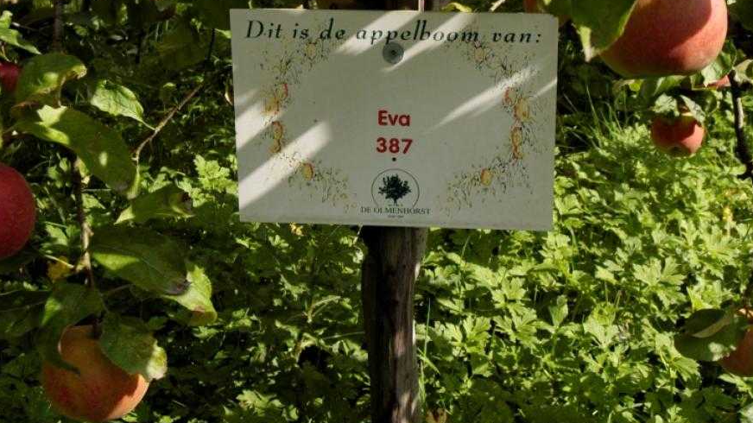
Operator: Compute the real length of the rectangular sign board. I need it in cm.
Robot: 26.2
